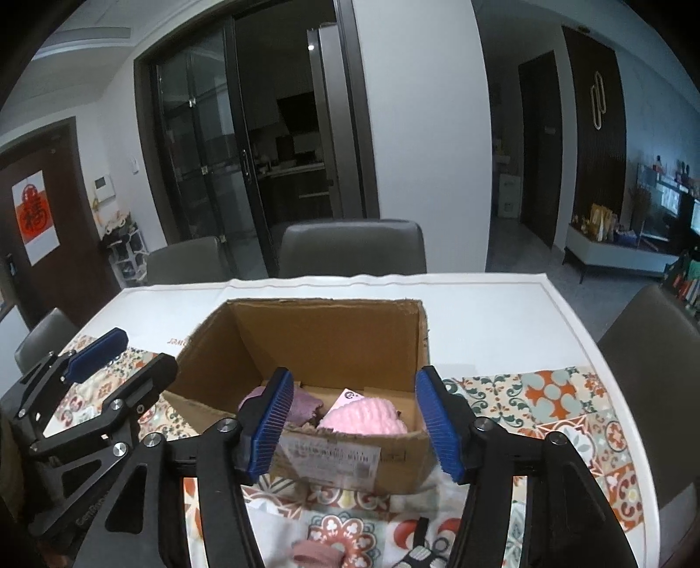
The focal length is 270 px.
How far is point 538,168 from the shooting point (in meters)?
2.210

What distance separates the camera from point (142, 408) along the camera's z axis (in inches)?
3.66

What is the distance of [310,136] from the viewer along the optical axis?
119.11 inches

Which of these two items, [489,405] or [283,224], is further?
[283,224]

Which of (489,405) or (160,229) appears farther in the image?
(160,229)

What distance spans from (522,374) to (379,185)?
1162 mm

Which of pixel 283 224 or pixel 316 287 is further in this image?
pixel 283 224

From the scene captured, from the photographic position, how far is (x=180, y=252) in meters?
0.741

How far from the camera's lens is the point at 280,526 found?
0.203 m

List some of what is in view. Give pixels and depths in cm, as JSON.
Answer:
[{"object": "open cardboard box", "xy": [333, 332], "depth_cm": 29.5}, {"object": "purple soft cloth", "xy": [302, 404], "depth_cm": 27.9}]

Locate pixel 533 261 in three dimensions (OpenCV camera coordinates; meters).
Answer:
(1.626, -0.363, 2.036)

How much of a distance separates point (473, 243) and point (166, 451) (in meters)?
1.502

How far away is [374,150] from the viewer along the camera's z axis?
116.2 cm

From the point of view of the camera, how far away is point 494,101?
252.0cm

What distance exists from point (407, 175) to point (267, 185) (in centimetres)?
260.8

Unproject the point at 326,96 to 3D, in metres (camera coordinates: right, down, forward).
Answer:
(-0.158, -1.172, 1.212)

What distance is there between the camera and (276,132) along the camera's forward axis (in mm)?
3012

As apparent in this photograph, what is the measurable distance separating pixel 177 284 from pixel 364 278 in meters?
0.629
